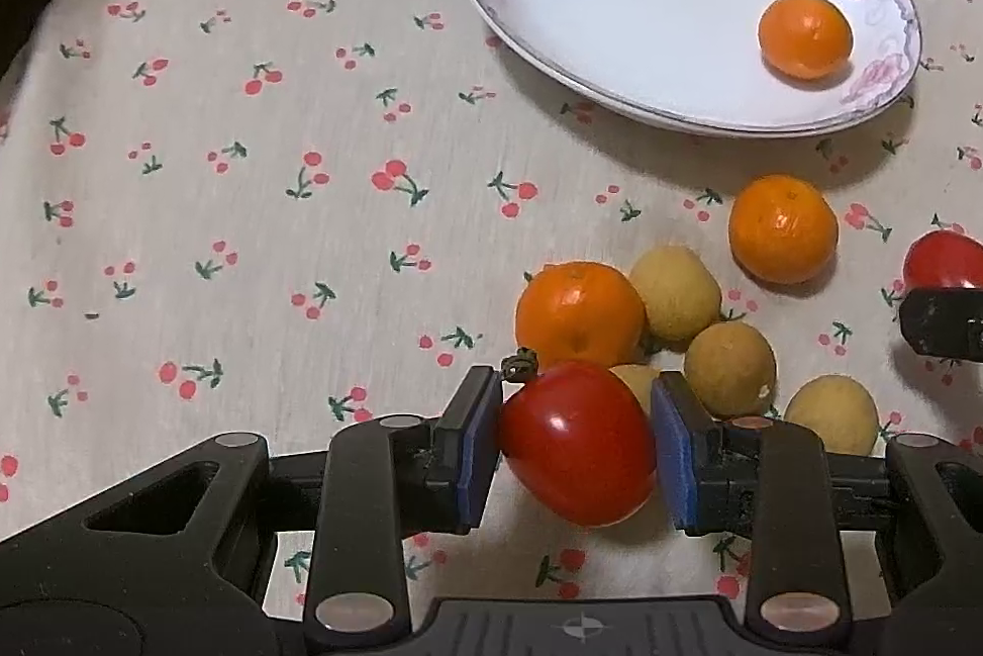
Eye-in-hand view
Is the red tomato at pixel column 575, row 433 positioned on the right or on the left of the orange at pixel column 783, row 222, as seen in the image?

left

Relative position in the image: is the cherry-print cloth at pixel column 261, row 182 right or left of the white floral plate at pixel column 660, row 35?

left

To head to the orange at pixel column 783, row 222, should the white floral plate at pixel column 660, row 35 move down or up in the image?

down

